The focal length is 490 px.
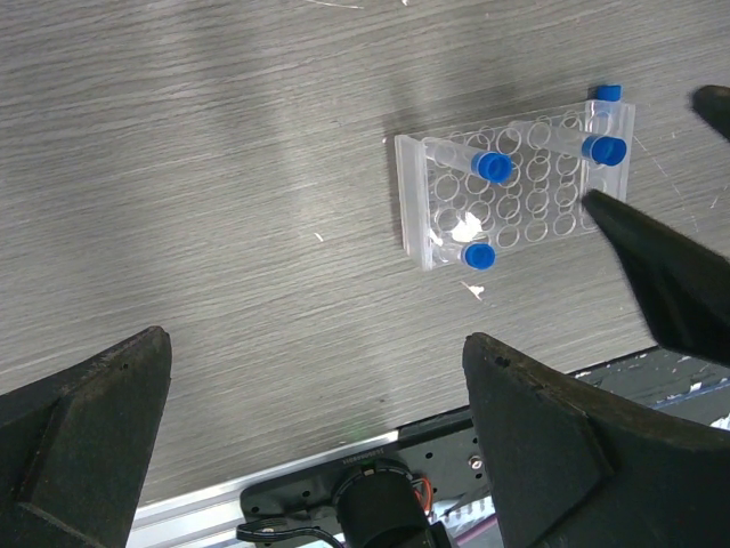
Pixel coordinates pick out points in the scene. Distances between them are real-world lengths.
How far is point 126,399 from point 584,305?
356 millimetres

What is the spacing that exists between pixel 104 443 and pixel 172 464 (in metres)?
0.28

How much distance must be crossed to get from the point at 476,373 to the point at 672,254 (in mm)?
114

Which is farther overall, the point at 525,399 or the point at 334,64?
the point at 334,64

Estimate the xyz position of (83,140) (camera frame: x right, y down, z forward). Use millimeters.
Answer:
(-148, -70, 247)

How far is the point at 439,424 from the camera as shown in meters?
0.40

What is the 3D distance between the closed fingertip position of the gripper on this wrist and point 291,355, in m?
0.19

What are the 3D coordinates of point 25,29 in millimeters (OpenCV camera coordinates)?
(-162, -117, 221)

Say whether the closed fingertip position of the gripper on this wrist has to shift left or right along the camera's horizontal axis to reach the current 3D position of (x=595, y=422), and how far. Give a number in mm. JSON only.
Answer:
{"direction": "right", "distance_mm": 52}

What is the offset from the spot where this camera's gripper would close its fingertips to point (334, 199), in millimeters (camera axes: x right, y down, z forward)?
(-4, -64, 150)

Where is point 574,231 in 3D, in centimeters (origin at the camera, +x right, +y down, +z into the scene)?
(13.5, -2.8, 33.2)

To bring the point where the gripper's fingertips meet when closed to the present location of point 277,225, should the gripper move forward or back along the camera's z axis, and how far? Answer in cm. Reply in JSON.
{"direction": "forward", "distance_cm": 14.6}

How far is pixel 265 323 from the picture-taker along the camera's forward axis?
31.8 centimetres

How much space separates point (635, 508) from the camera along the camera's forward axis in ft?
0.23

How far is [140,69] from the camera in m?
0.24

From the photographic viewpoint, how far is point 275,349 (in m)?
0.33

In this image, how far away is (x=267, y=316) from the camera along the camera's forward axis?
1.038 ft

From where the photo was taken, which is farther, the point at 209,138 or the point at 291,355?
the point at 291,355

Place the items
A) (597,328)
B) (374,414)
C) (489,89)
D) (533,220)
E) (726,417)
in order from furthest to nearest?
1. (726,417)
2. (597,328)
3. (374,414)
4. (533,220)
5. (489,89)

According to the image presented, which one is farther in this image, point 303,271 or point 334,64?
point 303,271

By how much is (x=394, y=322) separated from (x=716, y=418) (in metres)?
0.35

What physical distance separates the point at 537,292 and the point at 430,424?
13.0 cm

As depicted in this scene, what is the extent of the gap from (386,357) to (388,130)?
0.16m

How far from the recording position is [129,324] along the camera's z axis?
292mm

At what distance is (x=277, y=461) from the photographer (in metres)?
0.37

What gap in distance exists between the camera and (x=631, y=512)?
7.1 cm

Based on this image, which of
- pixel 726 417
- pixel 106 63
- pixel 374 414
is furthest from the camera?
pixel 726 417
